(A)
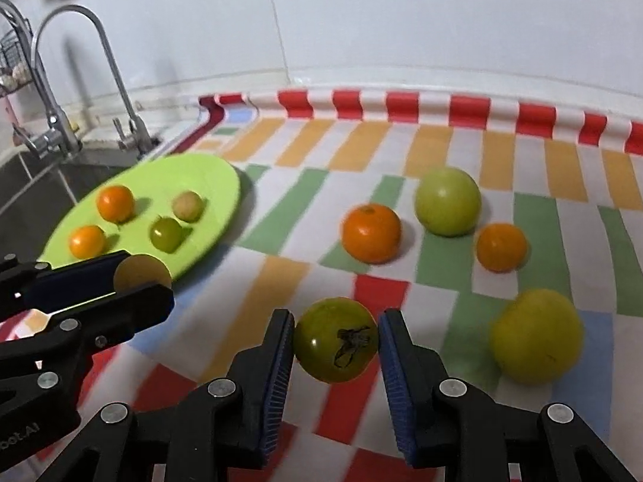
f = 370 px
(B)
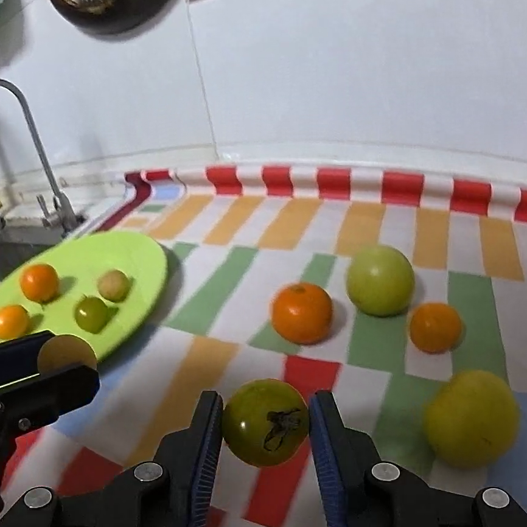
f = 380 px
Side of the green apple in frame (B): right.
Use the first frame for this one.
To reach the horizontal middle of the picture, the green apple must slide left.
